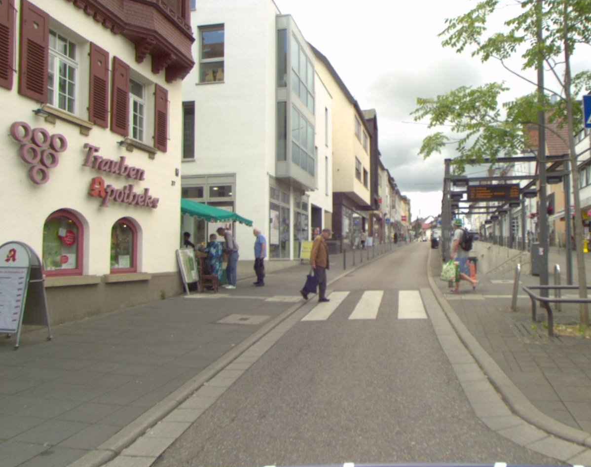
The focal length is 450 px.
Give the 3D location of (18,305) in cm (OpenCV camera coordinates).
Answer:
(-360, 96, 645)

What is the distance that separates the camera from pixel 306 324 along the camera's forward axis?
28.0 ft

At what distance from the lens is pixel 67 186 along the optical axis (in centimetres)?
847

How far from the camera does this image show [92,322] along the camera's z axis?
8879mm

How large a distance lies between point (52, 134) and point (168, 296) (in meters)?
4.58

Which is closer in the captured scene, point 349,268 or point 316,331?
point 316,331

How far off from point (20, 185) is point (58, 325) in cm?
239

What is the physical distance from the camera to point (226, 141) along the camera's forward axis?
59.1ft

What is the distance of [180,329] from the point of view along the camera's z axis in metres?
8.24

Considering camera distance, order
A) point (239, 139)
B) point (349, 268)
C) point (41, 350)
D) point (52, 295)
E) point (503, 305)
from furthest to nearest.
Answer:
point (349, 268) > point (239, 139) > point (503, 305) > point (52, 295) > point (41, 350)

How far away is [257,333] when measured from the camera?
7.87 meters

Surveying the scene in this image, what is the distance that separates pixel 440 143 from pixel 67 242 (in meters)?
7.38

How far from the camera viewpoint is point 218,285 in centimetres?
1234

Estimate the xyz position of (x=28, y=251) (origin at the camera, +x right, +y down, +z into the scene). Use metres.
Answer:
(-4.15, 0.29, 7.71)

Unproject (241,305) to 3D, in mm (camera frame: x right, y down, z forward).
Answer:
(-1178, 1685, 10763)

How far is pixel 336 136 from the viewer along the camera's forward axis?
1274 inches

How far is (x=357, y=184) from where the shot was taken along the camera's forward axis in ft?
123

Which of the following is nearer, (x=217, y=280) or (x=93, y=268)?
(x=93, y=268)

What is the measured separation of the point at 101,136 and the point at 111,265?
270cm

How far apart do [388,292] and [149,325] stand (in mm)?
5783

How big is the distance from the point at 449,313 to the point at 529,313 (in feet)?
4.51

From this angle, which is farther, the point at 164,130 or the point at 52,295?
the point at 164,130

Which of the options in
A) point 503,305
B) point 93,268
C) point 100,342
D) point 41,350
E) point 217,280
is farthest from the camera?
point 217,280
